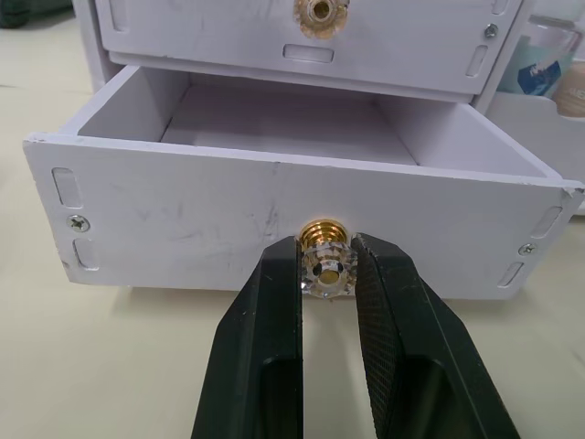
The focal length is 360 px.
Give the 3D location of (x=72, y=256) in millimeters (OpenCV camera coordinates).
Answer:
(-62, 12, 103)

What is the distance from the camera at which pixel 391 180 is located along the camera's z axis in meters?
0.09

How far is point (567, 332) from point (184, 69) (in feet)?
0.65

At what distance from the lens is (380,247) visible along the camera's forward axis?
0.282 feet

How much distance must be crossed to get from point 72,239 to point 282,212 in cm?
5.9

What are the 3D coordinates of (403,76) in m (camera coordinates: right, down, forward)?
(0.046, -0.055, 0.144)

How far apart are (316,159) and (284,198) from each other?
13 millimetres

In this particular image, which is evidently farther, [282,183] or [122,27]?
[122,27]

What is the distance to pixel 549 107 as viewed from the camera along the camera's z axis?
7.60 inches

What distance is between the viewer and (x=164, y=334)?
0.411ft

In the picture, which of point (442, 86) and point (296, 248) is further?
point (442, 86)

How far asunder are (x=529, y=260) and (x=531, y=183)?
30 millimetres

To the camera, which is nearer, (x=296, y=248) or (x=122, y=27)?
(x=296, y=248)

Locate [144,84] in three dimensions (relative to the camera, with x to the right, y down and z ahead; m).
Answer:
(-0.057, -0.051, 0.142)

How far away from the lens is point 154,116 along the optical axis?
152mm

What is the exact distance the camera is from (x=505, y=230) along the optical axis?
10.3cm

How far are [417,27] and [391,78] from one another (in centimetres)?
1.9

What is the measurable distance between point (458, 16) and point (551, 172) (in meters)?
0.07

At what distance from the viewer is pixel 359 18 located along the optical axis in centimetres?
13.0

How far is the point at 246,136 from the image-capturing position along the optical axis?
174mm

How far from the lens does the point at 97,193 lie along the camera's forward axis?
0.298 feet
